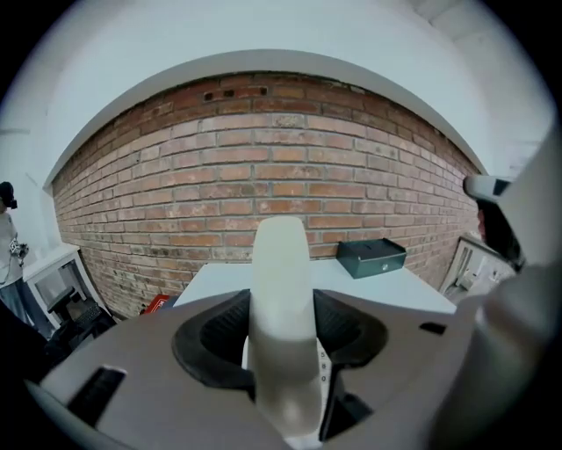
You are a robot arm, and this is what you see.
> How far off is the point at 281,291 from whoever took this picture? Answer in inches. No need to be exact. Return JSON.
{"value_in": 3}
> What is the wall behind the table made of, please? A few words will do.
Reddish-brown bricks
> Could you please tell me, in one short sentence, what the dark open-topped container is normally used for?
It is normally used for holding or storing things.
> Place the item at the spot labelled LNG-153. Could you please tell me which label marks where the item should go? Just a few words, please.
LNG-153
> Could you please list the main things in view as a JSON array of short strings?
["brick wall", "white table", "dark green box", "gripper"]
